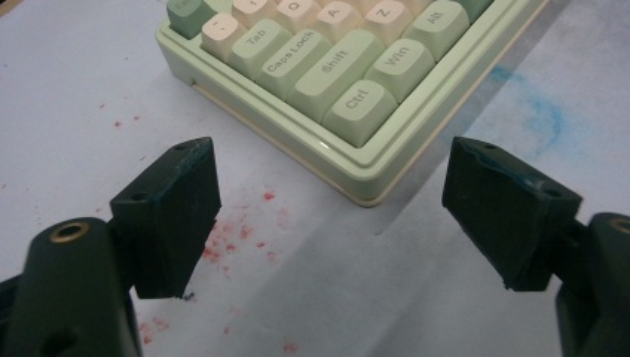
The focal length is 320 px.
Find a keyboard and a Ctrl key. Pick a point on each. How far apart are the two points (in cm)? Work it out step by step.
Keyboard: pixel (346, 78), depth ≈ 11.9 cm
Ctrl key: pixel (366, 104), depth ≈ 11.0 cm
Difference across the image ≈ 1.3 cm
Depth difference = 11.9 - 11.0 = 0.9 cm
Distance = √(difference across the image² + depth difference²) = √(1.3² + 0.9²) = 1.6 cm
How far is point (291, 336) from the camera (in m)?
0.11
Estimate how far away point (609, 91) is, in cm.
12.2
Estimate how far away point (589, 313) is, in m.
0.06
